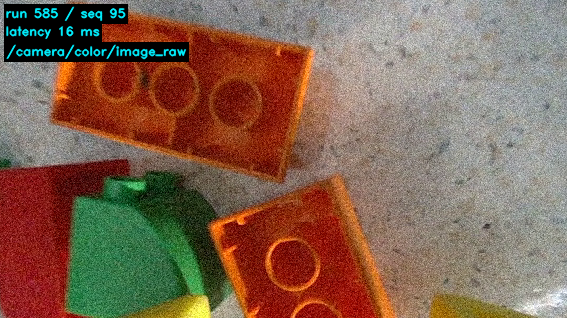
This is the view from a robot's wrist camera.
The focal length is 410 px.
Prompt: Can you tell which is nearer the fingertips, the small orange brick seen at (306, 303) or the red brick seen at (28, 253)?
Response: It's the small orange brick that's closer.

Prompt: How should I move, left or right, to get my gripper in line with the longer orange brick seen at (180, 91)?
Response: Easy: left.

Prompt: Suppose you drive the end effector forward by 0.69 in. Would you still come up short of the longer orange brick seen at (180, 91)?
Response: yes

